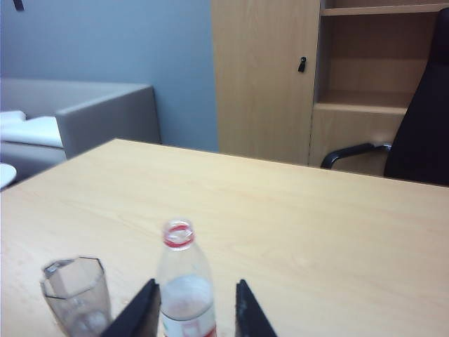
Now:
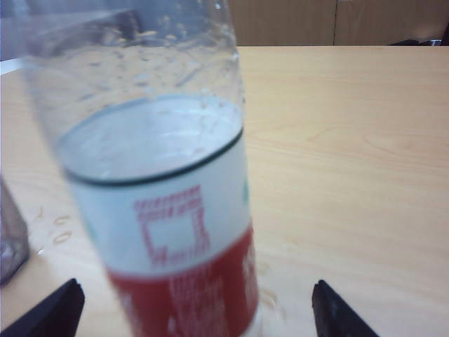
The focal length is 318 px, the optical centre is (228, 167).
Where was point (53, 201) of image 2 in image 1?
[117, 288]
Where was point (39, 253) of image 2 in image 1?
hidden
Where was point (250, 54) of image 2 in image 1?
[239, 165]
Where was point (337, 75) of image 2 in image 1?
[292, 197]
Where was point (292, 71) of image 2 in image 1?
[264, 189]
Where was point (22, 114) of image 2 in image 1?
[83, 211]
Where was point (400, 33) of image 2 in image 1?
[361, 136]
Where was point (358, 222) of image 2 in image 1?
[273, 314]
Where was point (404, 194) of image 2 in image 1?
[300, 299]
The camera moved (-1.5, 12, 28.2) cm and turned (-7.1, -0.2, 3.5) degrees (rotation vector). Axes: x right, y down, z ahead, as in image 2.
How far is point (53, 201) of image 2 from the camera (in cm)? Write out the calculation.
In image 1: (117, 288)
Lens distortion: small
Without the rotation = (117, 288) rotated by (7.1, 0.2, -3.5) degrees = (129, 251)
Disparity in x = 129 - 53 = 76 px
Pixels from centre = 129 - 228 = -99 px
Depth = (focal length * move right - pixels from centre * move ahead) / disparity = (318 * (-1.5) - (-99) * 28.2) / 76 = (-477 - (-2791.8)) / 76 = 2314.8 / 76 = 30.5 cm
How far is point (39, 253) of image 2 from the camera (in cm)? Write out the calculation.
In image 1: hidden, so can't triangulate
Depth ~ 24.9 cm
